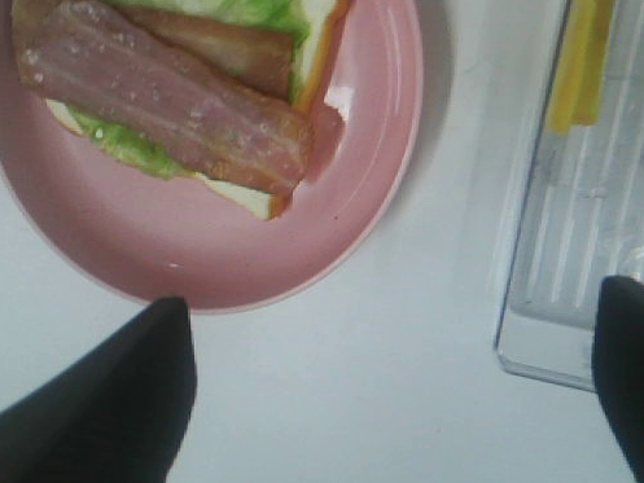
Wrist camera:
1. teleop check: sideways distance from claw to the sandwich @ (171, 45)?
It's 8.7 centimetres left.
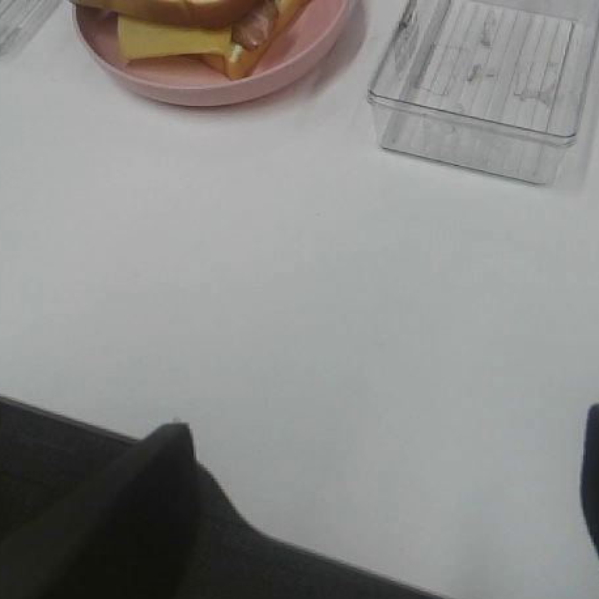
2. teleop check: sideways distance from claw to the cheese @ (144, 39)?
It's 15.8 centimetres left.
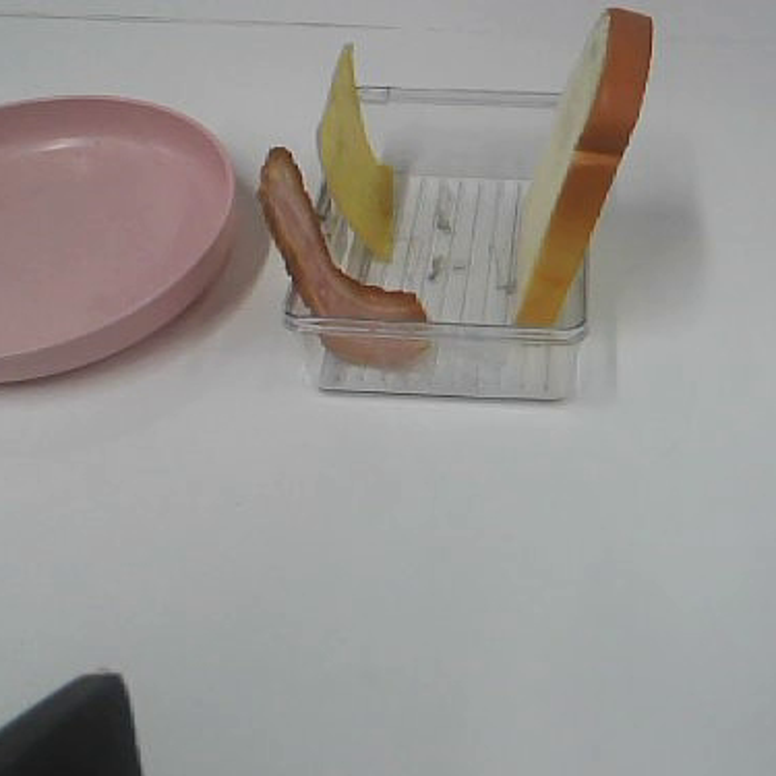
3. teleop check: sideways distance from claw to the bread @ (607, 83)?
It's 4.3 centimetres right.
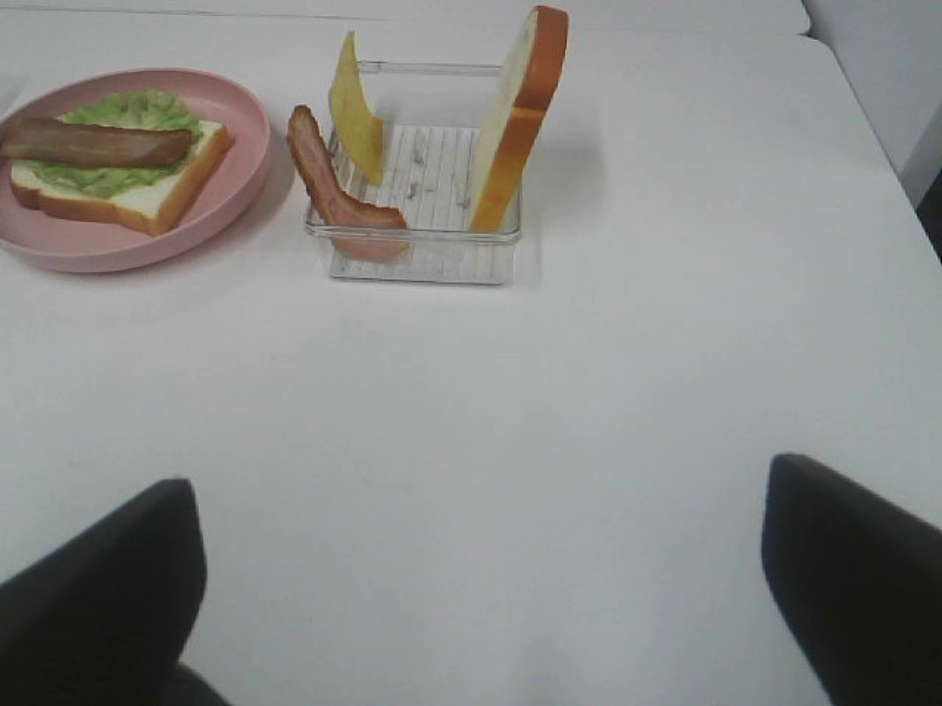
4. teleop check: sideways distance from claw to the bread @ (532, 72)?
It's 4.2 centimetres right.
